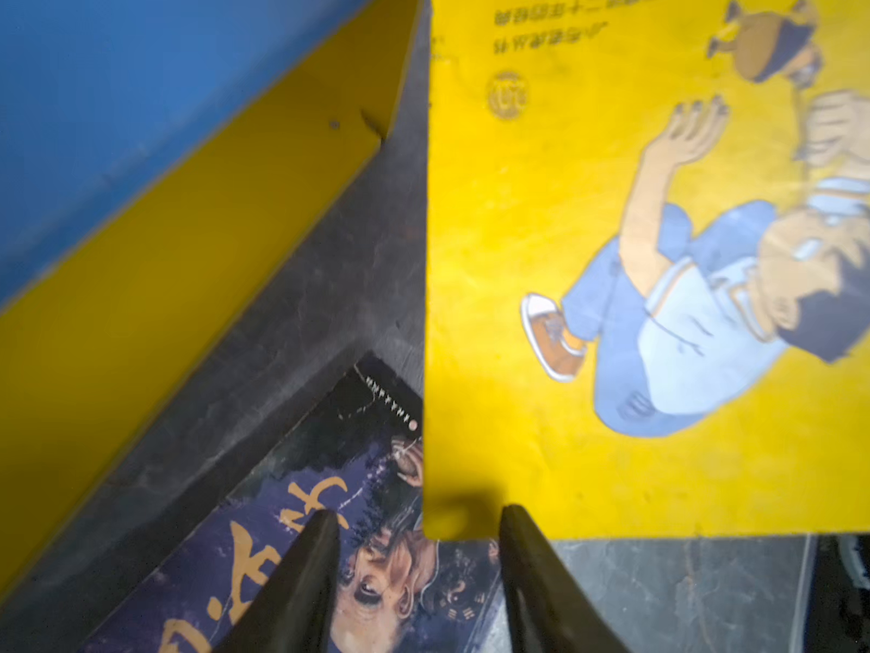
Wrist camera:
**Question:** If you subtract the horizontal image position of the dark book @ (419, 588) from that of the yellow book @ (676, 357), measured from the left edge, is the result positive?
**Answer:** Yes

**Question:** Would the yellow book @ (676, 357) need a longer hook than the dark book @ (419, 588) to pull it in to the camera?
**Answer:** No

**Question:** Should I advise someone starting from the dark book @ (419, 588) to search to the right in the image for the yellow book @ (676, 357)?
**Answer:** Yes

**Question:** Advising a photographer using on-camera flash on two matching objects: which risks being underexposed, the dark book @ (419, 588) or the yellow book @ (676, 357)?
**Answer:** The dark book

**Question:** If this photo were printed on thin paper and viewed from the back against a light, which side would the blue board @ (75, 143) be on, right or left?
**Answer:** Right

